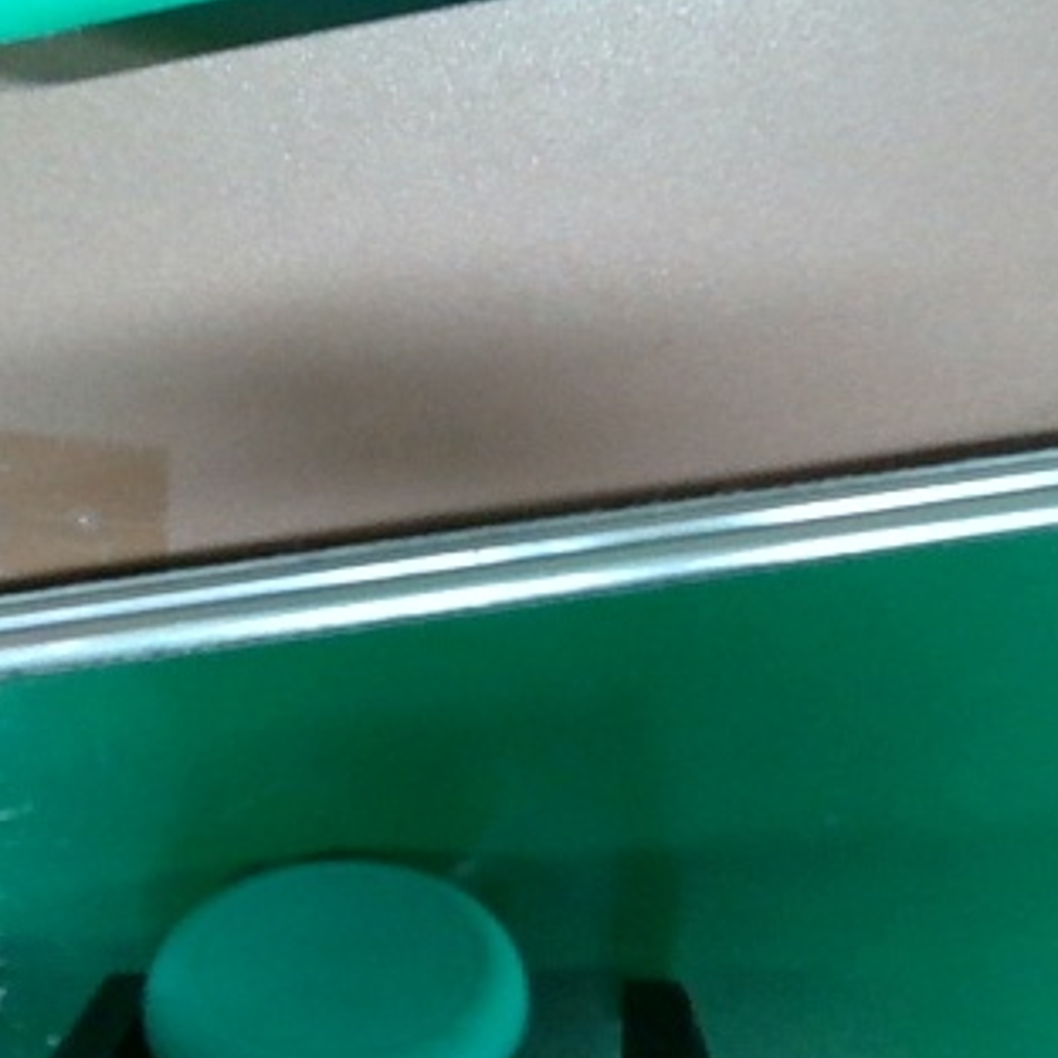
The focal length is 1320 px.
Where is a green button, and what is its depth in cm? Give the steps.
Pixel: (340, 998)
Opposite edges: (147, 1003), (527, 1003)
Size in the image = 527 - 147 = 380 px
Actual size ≈ 3.8 cm
Depth = focal length · actual size / size in the image = 1320 · 3.8 / 380 = 13.2 cm
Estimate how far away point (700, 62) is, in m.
0.189
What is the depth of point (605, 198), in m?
0.195
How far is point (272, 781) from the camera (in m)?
0.146
